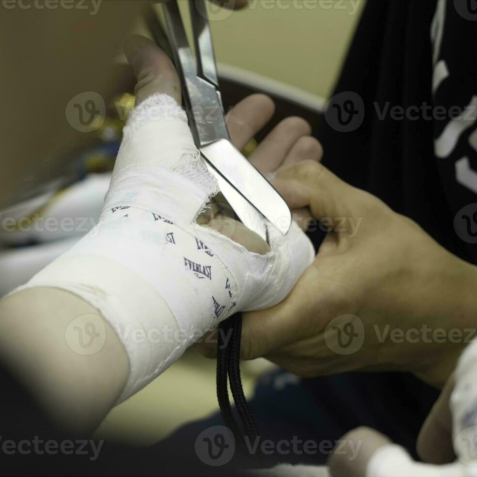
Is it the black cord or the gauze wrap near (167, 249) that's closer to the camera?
the gauze wrap
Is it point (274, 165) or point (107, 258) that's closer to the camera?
point (107, 258)
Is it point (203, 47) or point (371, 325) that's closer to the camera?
point (203, 47)
